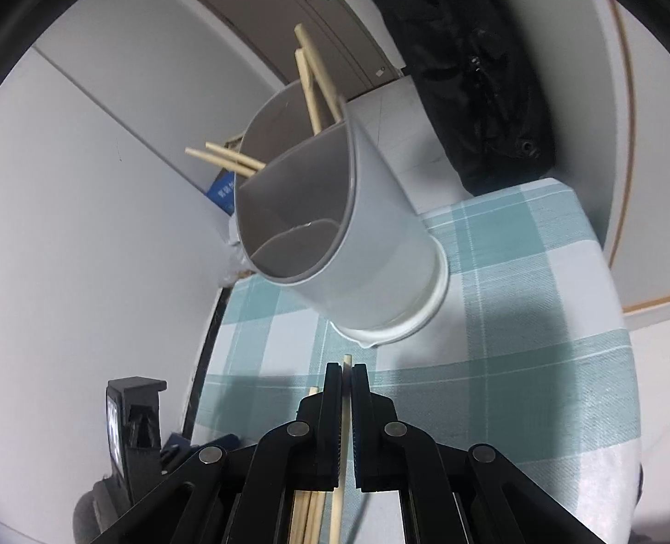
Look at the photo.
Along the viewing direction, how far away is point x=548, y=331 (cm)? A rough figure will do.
14 cm.
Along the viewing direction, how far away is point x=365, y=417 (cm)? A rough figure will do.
8 cm.
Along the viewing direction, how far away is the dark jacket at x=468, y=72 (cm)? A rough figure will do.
22 cm.
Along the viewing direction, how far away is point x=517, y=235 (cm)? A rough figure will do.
20 cm.
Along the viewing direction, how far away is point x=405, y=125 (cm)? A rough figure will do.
129 cm.
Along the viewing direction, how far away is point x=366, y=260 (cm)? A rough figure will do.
15 cm.
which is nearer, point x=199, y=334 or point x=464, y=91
Point x=464, y=91.
